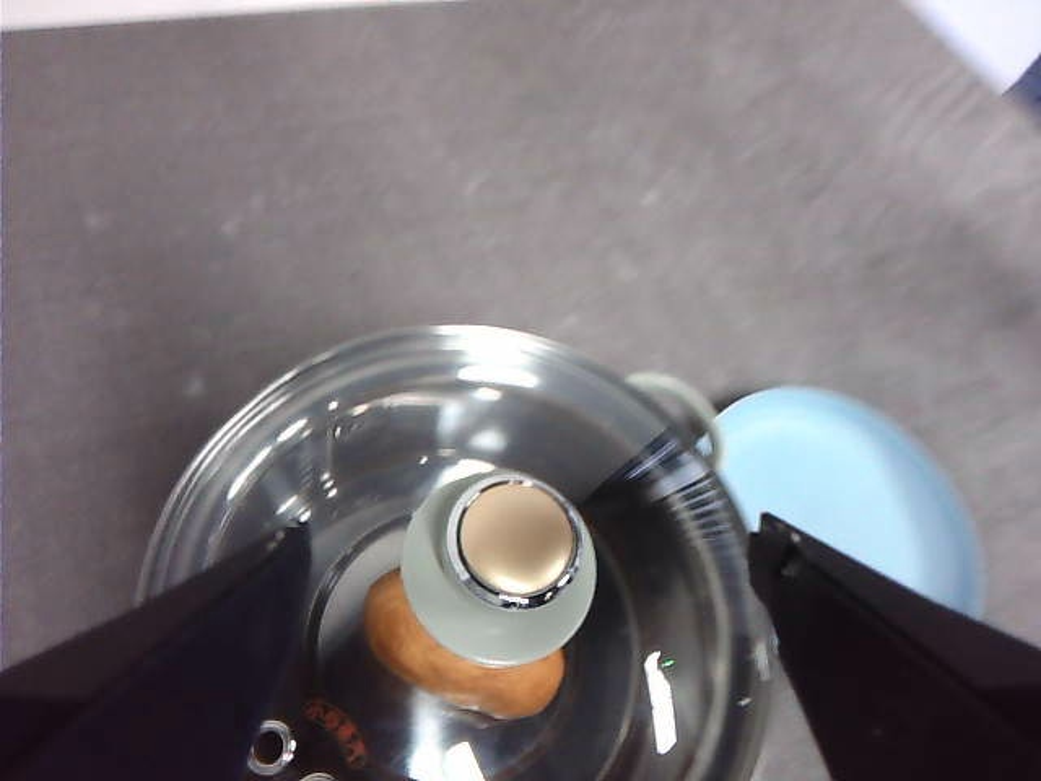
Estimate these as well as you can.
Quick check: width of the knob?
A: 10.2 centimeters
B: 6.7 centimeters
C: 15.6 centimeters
B
